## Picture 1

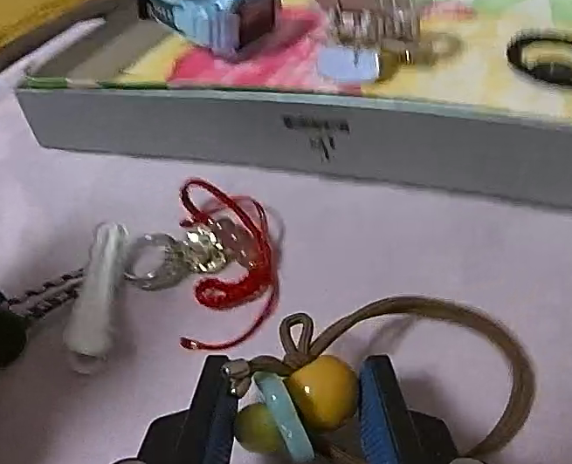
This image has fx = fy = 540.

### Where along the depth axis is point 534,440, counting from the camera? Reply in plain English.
Its depth is about 112 millimetres.

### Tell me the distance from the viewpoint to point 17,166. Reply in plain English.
Looks like 256 millimetres.

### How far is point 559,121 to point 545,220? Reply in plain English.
That's roughly 37 millimetres.

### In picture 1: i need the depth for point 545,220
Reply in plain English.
It's about 164 millimetres away.

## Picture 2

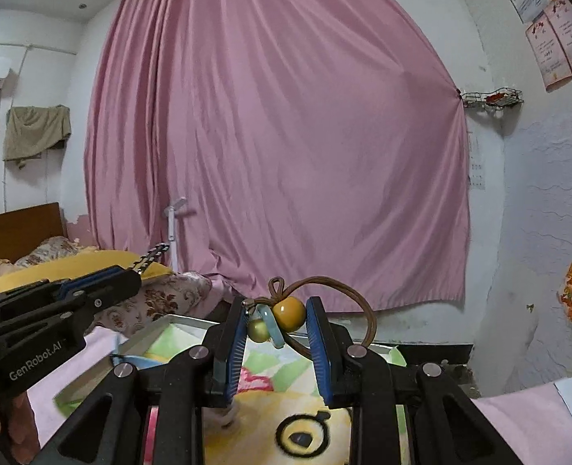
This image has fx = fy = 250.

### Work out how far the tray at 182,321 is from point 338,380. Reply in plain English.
roughly 355 millimetres

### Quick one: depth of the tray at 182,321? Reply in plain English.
I'd estimate 359 millimetres.

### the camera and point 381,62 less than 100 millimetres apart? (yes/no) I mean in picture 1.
no

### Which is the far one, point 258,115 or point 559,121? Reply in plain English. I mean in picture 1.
The farther one is point 258,115.

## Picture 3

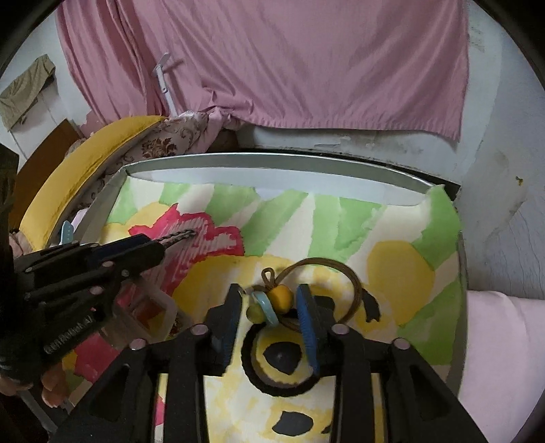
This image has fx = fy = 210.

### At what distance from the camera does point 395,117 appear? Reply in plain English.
Roughly 720 millimetres from the viewpoint.

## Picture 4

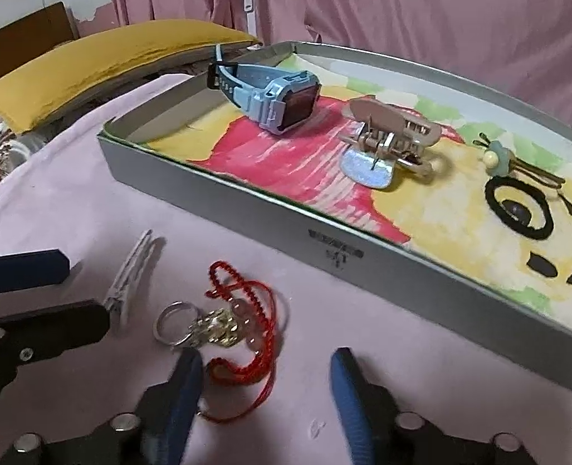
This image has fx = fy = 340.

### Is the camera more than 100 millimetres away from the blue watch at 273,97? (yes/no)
yes

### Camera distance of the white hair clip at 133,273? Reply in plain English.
I'd estimate 156 millimetres.

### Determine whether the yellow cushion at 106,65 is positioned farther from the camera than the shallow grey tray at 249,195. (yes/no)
yes

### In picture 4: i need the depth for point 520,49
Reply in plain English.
About 764 millimetres.

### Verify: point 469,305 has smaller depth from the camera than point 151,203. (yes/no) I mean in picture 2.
yes

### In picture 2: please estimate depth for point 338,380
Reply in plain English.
It's about 67 millimetres away.

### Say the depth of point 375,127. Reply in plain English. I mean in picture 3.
Around 816 millimetres.

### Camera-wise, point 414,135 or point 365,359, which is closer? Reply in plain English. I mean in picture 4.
Point 365,359 is nearer.

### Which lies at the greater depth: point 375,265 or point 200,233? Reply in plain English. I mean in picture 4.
Point 200,233, by depth.

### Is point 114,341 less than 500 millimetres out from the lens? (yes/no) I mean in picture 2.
yes

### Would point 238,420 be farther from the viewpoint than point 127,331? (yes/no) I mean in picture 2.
no

